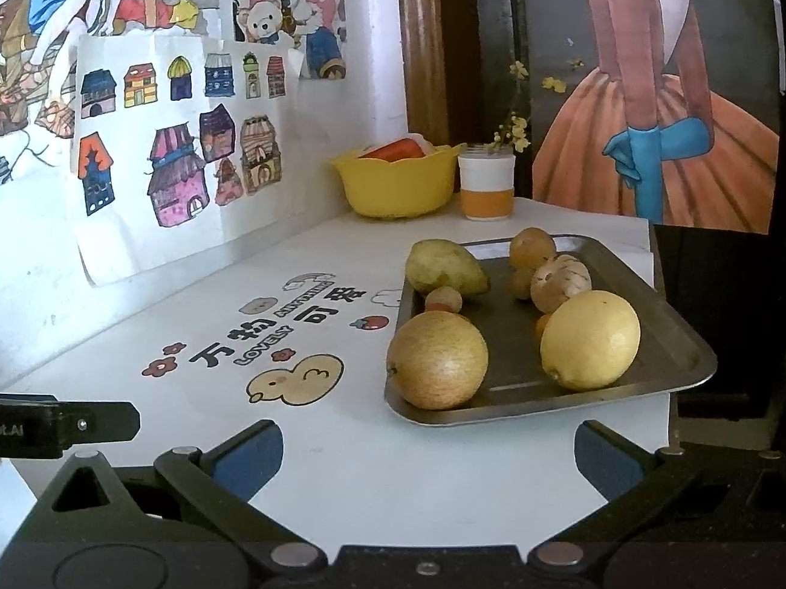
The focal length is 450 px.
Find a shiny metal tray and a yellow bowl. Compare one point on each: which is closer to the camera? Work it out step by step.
Shiny metal tray: pixel (673, 358), depth ≈ 26.4 cm
Yellow bowl: pixel (411, 186), depth ≈ 62.4 cm
Compare the depths: 26.4 < 62.4
Answer: shiny metal tray
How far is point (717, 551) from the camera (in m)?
0.048
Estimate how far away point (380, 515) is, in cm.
19.1
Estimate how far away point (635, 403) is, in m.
0.245
